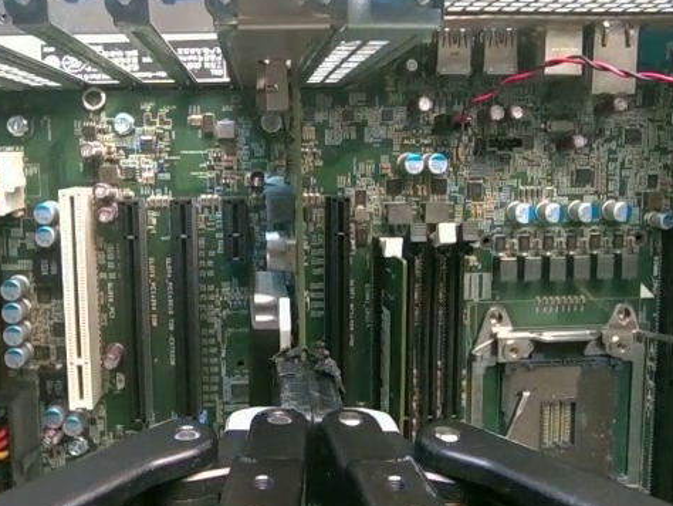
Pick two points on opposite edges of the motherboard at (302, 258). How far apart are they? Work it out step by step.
Actual span ≈ 27.3 cm
Endpoints: (1, 249), (659, 269)
Span in the image = sqrt((659 - 1)^2 + (269 - 249)^2) = 658 px
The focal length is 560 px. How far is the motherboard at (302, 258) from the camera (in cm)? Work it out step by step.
Depth = focal length * actual span / span in the image = 560 * 27.3 / 658 = 23.2 cm
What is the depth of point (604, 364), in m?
0.236
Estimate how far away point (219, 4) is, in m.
0.114
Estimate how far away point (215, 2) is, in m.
0.113
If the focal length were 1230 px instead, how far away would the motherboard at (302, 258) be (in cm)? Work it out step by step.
Depth = focal length * actual span / span in the image = 1230 * 27.3 / 658 = 51.0 cm
